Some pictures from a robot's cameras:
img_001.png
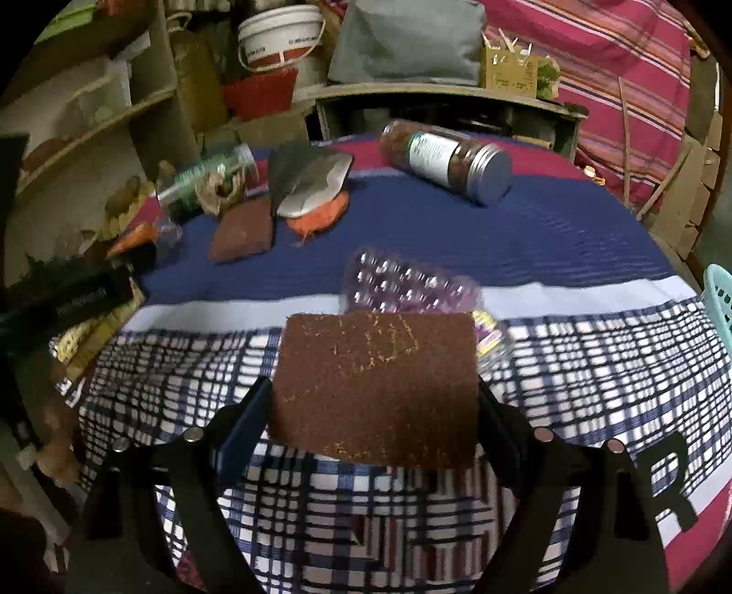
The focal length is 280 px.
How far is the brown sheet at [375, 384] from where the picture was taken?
About 10.0 cm.
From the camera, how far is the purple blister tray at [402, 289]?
Roughly 16.3 cm from the viewpoint.
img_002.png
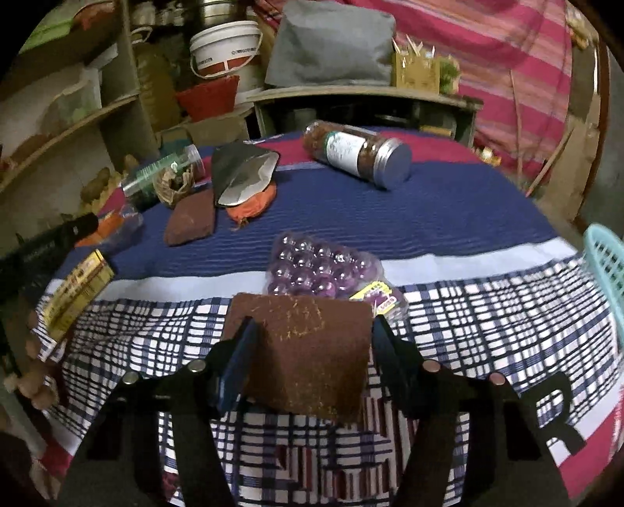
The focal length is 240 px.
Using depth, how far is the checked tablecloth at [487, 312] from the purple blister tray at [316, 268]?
Close to 12.9 cm.
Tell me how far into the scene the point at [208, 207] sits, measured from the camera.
Close to 24.6 cm.
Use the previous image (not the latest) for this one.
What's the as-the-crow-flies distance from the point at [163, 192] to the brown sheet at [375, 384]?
Somewhere around 33.3 cm.
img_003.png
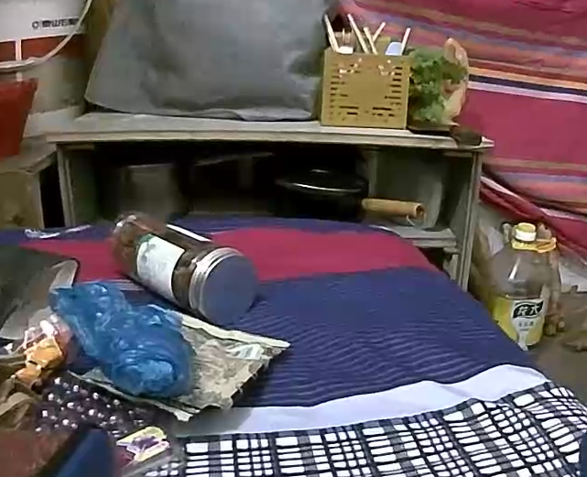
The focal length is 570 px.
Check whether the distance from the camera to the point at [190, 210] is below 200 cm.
Yes
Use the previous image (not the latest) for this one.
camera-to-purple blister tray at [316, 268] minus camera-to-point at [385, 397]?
Depth difference is 6.1 cm.
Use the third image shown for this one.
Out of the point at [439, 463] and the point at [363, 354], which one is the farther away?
The point at [363, 354] is further away.
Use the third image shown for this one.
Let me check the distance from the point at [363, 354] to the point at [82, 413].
My estimate is 18.9 cm.
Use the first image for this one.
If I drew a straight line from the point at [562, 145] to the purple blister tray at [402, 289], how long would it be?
~82.5 cm
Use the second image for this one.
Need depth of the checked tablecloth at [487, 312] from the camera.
About 13.3 cm.
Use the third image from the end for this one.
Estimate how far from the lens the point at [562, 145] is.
About 58.2 cm.
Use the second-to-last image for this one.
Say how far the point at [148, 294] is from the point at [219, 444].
Around 14.6 cm, point to point.
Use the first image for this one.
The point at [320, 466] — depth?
It's about 10.8 cm away.
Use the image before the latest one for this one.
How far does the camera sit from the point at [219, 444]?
Somewhere near 9.4 cm.
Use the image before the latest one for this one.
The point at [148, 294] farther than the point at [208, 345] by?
by 3.6 cm
